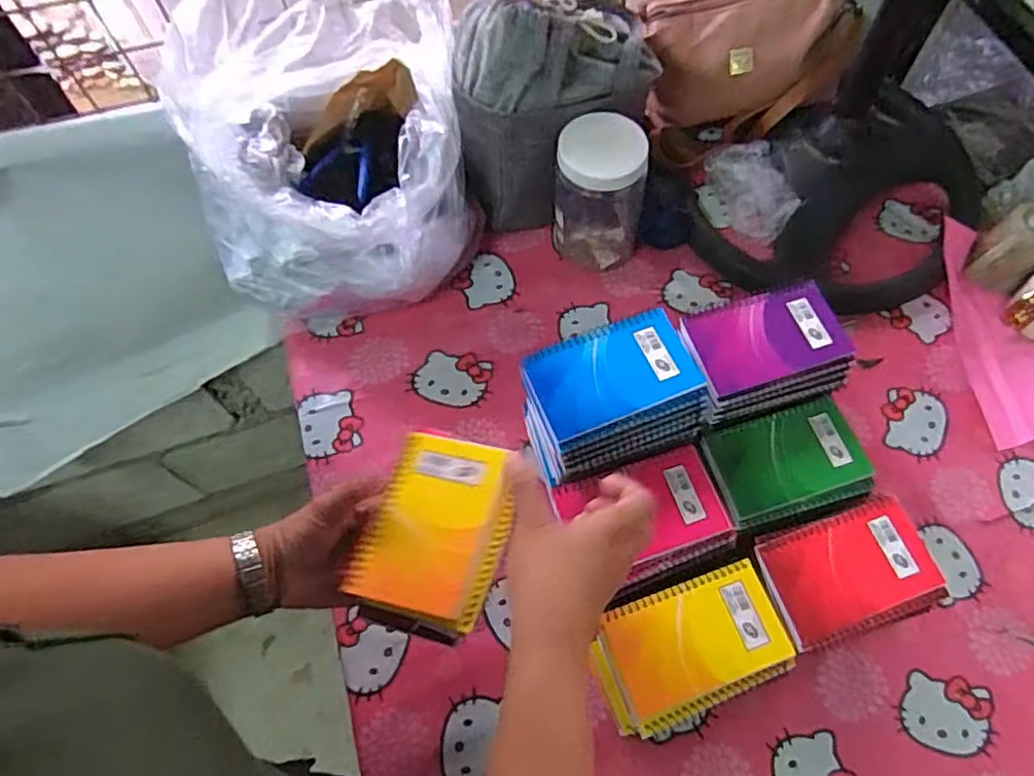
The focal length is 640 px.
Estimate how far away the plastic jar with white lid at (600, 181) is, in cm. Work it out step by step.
Opposite edges: (604, 111), (597, 270)
Actual size ≈ 18.8 cm
Size in the image = sqrt((604 - 597)^2 + (270 - 111)^2) = 159 px
Depth = focal length * actual size / size in the image = 640 * 18.8 / 159 = 75.7 cm
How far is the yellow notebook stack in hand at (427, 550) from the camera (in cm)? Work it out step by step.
Opposite edges: (474, 442), (397, 629)
Actual size ≈ 14.9 cm
Size in the image = sqrt((474 - 397)^2 + (629 - 442)^2) = 202 px
Depth = focal length * actual size / size in the image = 640 * 14.9 / 202 = 47.2 cm
